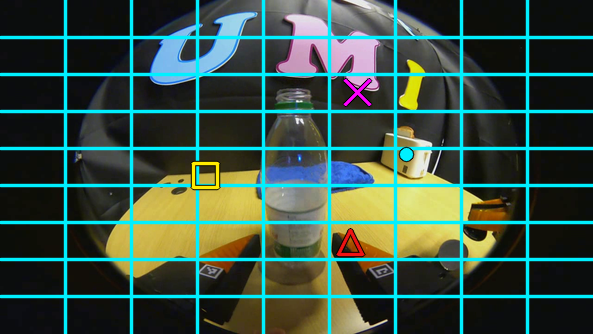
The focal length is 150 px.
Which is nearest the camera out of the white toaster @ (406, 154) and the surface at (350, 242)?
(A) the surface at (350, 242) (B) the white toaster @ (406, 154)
(A) the surface at (350, 242)
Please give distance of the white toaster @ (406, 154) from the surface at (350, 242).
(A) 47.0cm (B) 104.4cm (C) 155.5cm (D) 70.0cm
(A) 47.0cm
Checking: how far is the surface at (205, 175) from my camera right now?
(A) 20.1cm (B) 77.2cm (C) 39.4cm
(C) 39.4cm
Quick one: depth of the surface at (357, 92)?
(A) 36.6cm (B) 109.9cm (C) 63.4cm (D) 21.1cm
(A) 36.6cm
